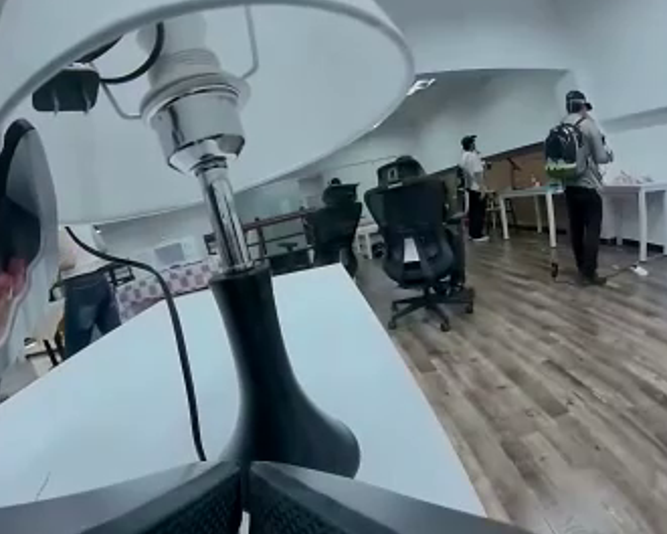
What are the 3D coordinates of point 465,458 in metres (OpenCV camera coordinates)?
(0.511, 0.654, 0.984)

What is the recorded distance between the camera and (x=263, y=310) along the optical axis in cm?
16.3

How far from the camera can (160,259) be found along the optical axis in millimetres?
2407

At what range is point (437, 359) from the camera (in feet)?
5.579

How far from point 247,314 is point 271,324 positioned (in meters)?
0.016

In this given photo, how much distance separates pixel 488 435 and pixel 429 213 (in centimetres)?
139.3

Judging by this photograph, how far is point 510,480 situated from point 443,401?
0.492 metres

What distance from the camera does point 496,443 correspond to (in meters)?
1.022

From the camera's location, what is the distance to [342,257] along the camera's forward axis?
8.696ft

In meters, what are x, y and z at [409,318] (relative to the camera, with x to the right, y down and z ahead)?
(0.576, 0.375, 2.339)

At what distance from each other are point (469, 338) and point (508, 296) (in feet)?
2.663

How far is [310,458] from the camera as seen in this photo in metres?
0.167

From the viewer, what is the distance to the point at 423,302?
89.17 inches

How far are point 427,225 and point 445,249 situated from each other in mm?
200

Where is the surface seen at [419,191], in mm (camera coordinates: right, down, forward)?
(563, -492, 2060)

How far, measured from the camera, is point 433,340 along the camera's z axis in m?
1.930

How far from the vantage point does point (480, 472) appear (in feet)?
2.987

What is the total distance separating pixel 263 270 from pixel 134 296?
2.486 m
